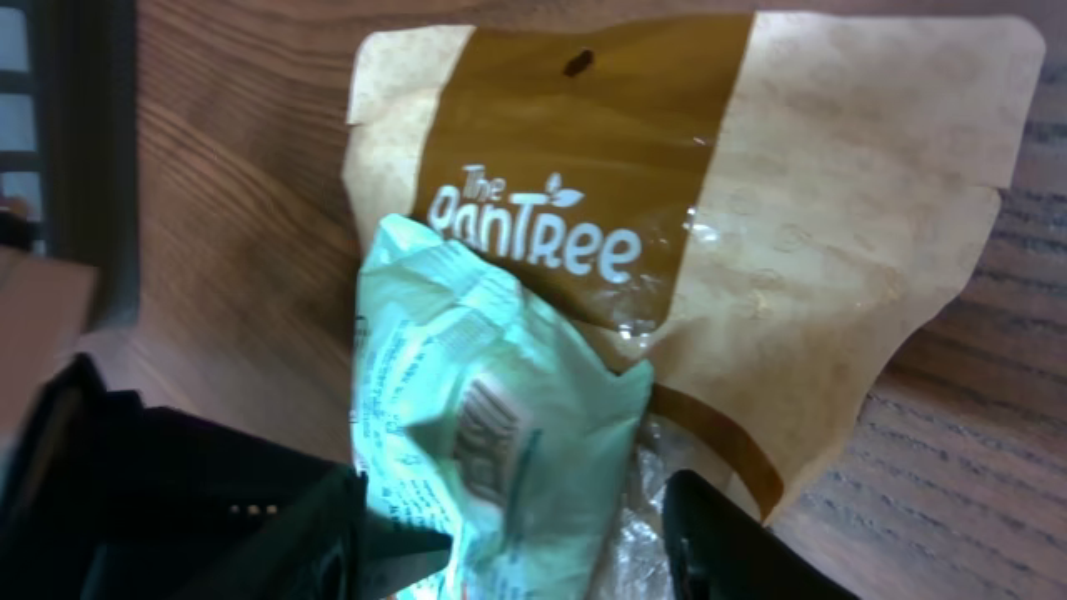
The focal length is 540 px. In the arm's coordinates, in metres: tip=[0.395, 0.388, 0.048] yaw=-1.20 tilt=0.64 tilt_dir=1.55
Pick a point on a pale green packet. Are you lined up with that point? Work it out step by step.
Pale green packet: at (497, 415)
Spot straight below the gripper: (565, 466)
Offset right in the image ~ -0.013 m
Offset up in the image ~ 0.008 m
Image right, in the arm's axes = (cos(yaw), sin(yaw)) = (cos(-1.20), sin(-1.20)) = (0.362, -0.932)
Image up, in the arm's axes = (-sin(yaw), cos(yaw)) = (0.932, 0.362)
Move = offset right * image right + offset up * image up = -0.013 * (0.362, -0.932) + 0.008 * (0.932, 0.362) = (0.003, 0.015) m
Goal = tip + move = (0.395, 0.388) + (0.003, 0.015) = (0.398, 0.403) m
Distance to move = sqrt(0.003**2 + 0.015**2) = 0.015 m
Lined up (within 0.02 m)? 0.015 < 0.02, so yes
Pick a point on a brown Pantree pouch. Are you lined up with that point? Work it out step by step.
Brown Pantree pouch: at (724, 174)
Spot straight below the gripper: (565, 466)
Offset right in the image ~ 0.021 m
Offset up in the image ~ 0.056 m
Image right, in the arm's axes = (cos(yaw), sin(yaw)) = (cos(-1.20), sin(-1.20)) = (0.362, -0.932)
Image up, in the arm's axes = (-sin(yaw), cos(yaw)) = (0.932, 0.362)
Move = offset right * image right + offset up * image up = 0.021 * (0.362, -0.932) + 0.056 * (0.932, 0.362) = (0.060, 0.001) m
Goal = tip + move = (0.395, 0.388) + (0.060, 0.001) = (0.455, 0.389) m
Distance to move = sqrt(0.060**2 + 0.001**2) = 0.060 m
Lined up (within 0.02 m)? 0.060 >= 0.02, so no
